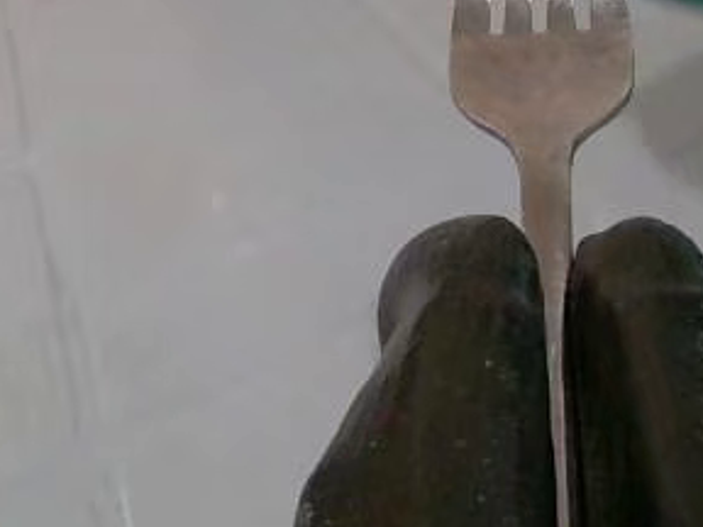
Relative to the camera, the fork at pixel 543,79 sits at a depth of 4.7 inches.
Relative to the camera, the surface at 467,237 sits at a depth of 3.7 inches.
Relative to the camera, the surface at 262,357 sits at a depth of 7.4 inches.
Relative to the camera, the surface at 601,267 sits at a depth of 3.4 inches.
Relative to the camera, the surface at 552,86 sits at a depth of 4.6 inches.
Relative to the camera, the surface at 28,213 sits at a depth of 9.4 inches.
